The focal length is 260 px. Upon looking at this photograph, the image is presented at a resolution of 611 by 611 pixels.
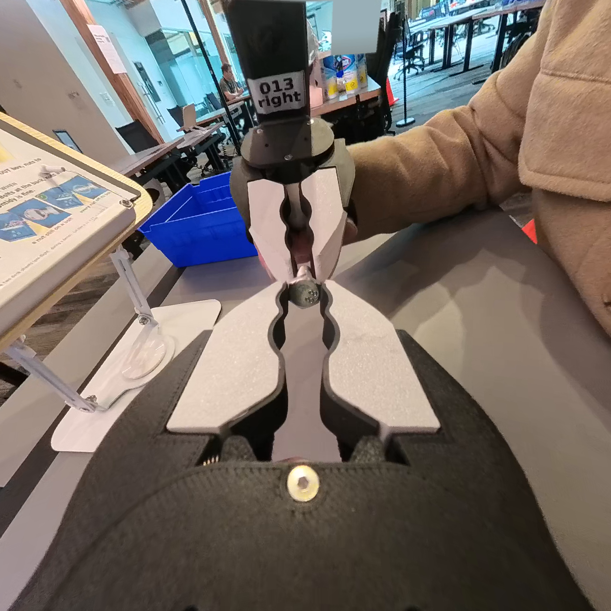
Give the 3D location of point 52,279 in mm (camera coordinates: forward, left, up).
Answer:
(219, 216, 22)

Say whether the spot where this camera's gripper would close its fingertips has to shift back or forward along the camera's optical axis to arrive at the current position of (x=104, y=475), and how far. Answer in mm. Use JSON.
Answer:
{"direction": "back", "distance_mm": 89}

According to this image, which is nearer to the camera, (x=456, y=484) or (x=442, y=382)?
(x=456, y=484)

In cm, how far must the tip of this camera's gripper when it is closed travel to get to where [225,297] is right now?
30.8

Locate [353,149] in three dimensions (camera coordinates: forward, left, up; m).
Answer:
(0.296, -0.056, 0.180)

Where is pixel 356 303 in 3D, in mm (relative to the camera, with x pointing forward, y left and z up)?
(108, -22, 1)

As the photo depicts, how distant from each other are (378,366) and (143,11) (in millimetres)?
8000

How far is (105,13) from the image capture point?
4.52m

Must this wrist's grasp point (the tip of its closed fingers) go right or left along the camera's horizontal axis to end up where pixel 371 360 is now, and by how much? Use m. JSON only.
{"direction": "right", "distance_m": 0.021}

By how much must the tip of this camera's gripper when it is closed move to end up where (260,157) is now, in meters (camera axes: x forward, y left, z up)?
(0.048, 0.033, 0.100)

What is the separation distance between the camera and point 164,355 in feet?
1.15

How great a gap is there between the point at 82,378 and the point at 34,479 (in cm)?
13.0

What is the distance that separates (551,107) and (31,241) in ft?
1.53

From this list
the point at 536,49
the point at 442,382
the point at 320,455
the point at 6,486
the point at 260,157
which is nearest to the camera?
the point at 442,382

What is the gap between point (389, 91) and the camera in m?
3.76

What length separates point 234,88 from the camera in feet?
16.12

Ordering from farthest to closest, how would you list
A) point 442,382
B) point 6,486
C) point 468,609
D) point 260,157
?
1. point 6,486
2. point 260,157
3. point 442,382
4. point 468,609

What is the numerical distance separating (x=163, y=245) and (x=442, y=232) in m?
0.49

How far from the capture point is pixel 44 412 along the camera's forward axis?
34.9 cm

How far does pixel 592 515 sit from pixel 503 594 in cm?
20.6

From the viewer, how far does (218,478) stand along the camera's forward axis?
0.163 ft

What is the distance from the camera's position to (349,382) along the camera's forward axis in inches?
2.89

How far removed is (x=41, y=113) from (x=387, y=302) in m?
7.79

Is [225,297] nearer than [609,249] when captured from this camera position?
No

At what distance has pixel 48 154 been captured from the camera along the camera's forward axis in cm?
30.2

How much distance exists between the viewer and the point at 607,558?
0.14 m

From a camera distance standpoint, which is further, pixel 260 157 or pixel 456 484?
pixel 260 157
